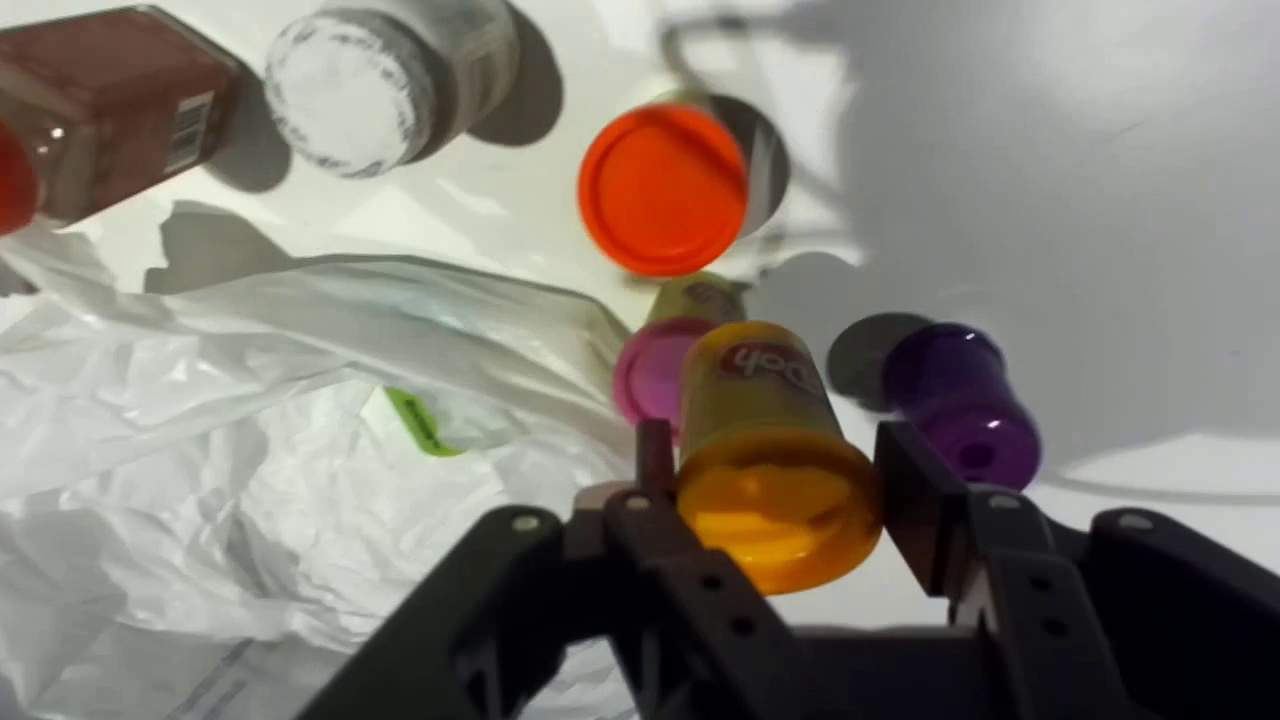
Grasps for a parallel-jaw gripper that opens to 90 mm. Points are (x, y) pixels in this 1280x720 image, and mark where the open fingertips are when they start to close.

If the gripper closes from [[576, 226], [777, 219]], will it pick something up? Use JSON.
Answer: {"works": true}

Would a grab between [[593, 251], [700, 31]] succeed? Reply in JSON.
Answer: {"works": true}

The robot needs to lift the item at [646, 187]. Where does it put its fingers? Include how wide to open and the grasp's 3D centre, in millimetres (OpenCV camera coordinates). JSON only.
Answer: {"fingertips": [[568, 127], [774, 209]], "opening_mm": 73, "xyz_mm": [10, -65, 243]}

